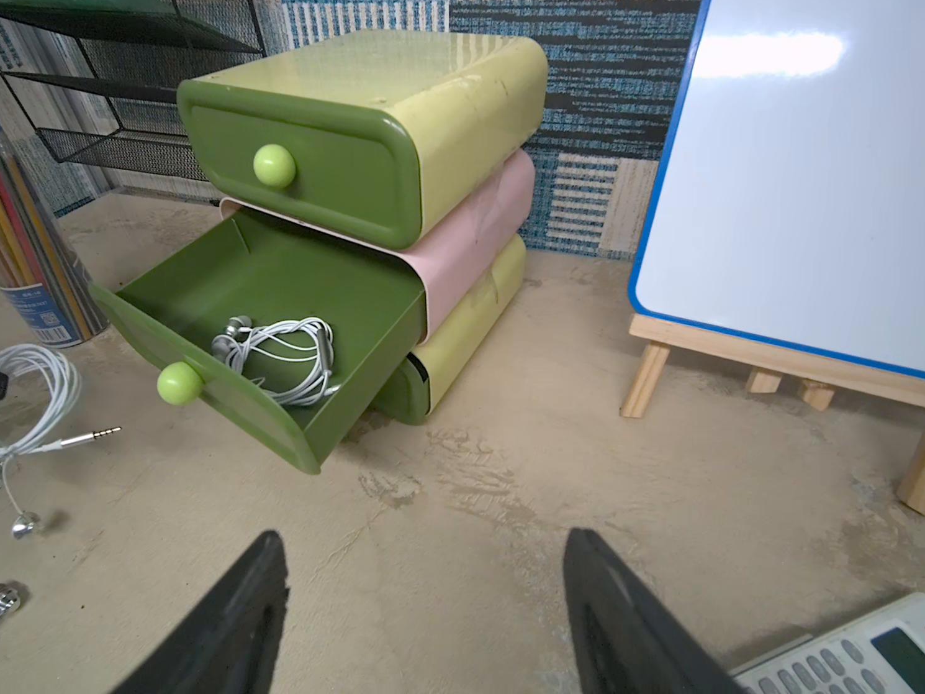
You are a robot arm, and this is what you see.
- Horizontal and vertical move so the jaws point at the top drawer at column 390, row 115 in centimeters?
- 2.0 cm to the left, 7.9 cm up
- Should the arm shift up or down, in the image from its camera, to be aimed at the round knob at column 274, row 167?
- up
